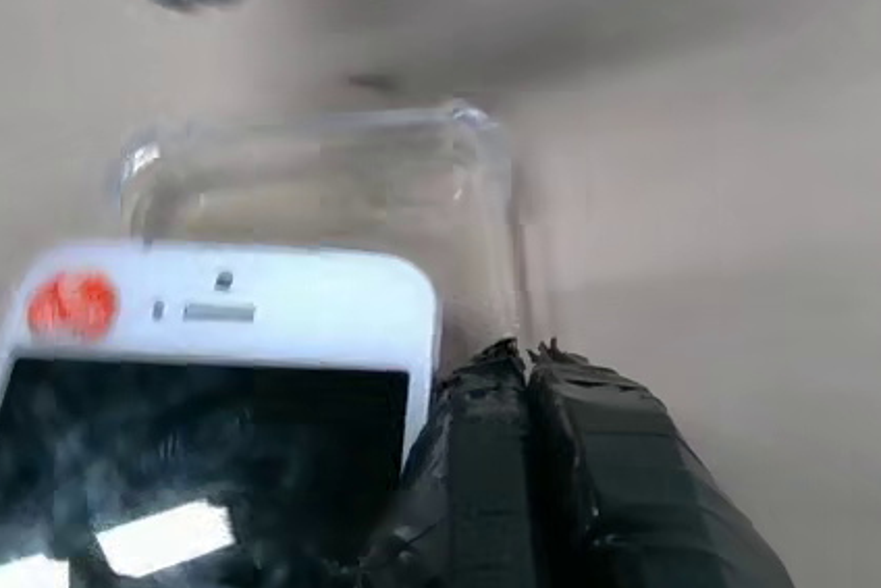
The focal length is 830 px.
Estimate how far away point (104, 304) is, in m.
0.107
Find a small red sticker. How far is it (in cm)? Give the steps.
Location: (75, 304)
Edges: (30, 306), (117, 306)
Size in pixels = 117 − 30 = 87 px
Real size ≈ 1.2 cm
Distance = focal length × real size / size in pixels = 830 × 1.2 / 87 = 11.4 cm
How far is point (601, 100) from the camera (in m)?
0.132
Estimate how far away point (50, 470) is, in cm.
9.9
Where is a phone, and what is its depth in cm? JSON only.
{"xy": [200, 416], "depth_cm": 10.0}
